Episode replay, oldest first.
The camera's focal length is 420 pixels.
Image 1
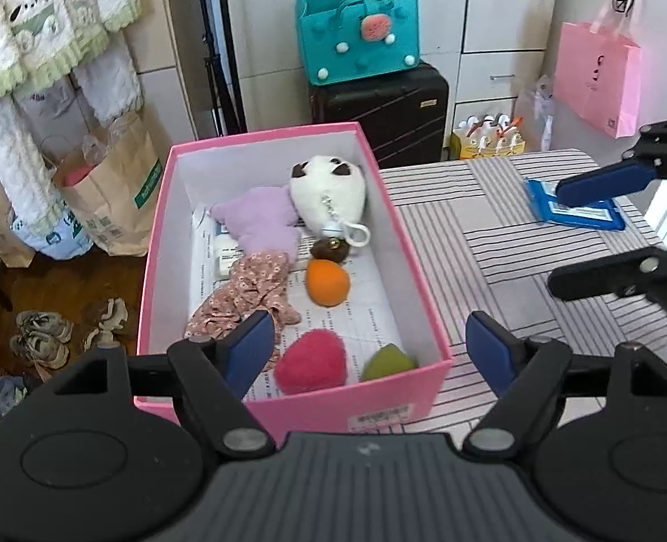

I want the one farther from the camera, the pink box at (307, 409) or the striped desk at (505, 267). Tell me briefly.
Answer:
The striped desk, by depth.
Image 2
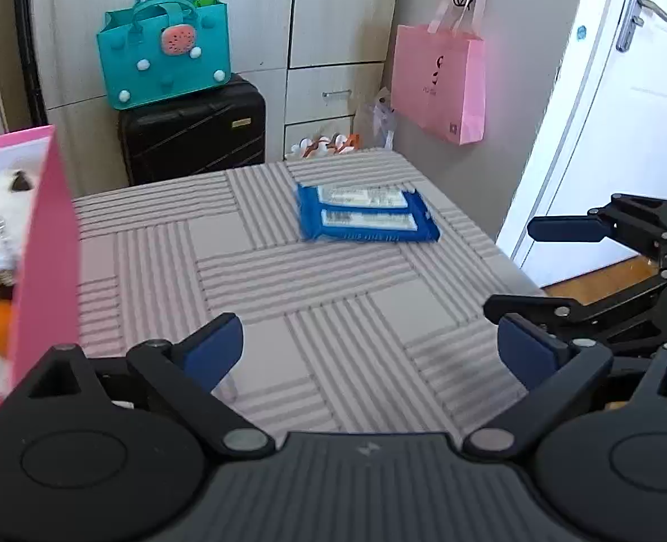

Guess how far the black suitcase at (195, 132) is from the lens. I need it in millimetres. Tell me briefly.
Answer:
I'd estimate 875 mm.
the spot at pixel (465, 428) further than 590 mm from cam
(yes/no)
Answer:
No
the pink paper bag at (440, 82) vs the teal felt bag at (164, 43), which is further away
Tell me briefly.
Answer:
The pink paper bag is further away.
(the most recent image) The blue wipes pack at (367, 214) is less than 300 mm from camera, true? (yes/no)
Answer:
No
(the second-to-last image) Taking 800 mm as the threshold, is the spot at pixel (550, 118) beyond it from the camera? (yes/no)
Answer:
Yes
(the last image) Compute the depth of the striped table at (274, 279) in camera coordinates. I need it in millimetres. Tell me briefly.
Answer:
Estimated at 344 mm.
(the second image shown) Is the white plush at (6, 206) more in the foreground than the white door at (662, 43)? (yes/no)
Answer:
Yes
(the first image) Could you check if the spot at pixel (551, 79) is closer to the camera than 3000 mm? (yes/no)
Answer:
Yes
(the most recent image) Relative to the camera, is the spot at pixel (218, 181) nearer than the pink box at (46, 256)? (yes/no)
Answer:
No
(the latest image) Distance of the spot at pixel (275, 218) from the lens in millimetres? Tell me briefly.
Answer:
401 mm from the camera.
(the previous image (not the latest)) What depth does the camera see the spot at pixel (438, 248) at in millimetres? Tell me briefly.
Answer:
Maybe 452 mm.
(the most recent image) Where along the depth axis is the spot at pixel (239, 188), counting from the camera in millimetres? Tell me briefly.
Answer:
429 mm or so.
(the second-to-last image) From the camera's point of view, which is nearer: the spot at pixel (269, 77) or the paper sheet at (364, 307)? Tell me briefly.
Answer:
The paper sheet at (364, 307).
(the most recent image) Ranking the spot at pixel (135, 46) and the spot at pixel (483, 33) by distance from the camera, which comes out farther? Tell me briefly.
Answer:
I think the spot at pixel (483, 33).
